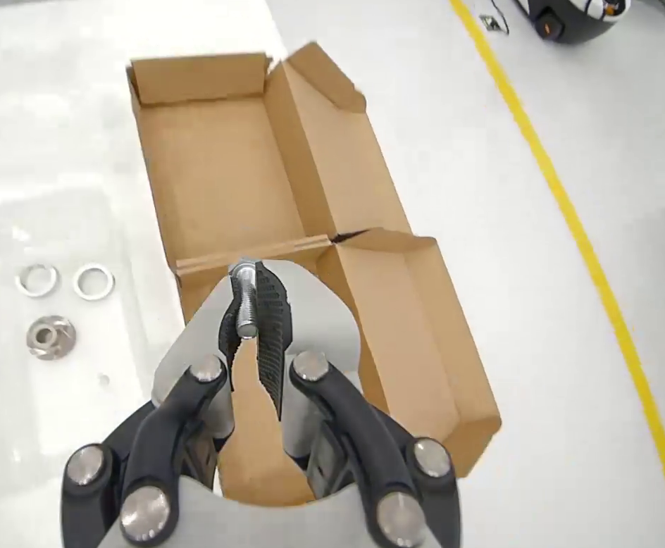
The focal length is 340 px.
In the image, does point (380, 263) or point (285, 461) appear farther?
point (380, 263)

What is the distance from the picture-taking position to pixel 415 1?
1949 mm

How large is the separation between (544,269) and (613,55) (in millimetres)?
1886

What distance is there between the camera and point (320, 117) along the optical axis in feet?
1.907

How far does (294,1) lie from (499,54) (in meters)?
1.183

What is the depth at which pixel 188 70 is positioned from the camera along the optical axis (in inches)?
19.29

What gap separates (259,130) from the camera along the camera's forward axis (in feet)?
1.823

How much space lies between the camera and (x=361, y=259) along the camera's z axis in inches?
19.81

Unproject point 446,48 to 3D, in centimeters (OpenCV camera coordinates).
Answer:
(60.2, -120.2, 190.7)

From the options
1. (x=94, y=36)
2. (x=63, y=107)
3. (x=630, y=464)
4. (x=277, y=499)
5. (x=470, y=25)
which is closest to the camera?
(x=277, y=499)

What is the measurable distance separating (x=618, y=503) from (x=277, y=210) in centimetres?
191.4

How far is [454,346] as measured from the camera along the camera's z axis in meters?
0.607

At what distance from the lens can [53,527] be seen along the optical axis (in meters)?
0.321

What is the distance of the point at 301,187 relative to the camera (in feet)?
1.734

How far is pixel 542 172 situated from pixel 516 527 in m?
1.613

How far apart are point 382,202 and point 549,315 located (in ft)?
4.384

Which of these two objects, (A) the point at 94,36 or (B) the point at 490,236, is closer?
(A) the point at 94,36

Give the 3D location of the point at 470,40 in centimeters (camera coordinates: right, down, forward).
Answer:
(76.1, -129.6, 198.9)

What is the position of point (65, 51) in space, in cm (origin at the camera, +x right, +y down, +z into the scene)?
(-42.4, -35.9, 47.8)

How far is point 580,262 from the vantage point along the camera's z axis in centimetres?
176.9

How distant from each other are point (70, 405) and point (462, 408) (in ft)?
1.893

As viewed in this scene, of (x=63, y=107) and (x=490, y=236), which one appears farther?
(x=490, y=236)

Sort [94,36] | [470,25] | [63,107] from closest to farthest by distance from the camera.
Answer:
1. [63,107]
2. [94,36]
3. [470,25]
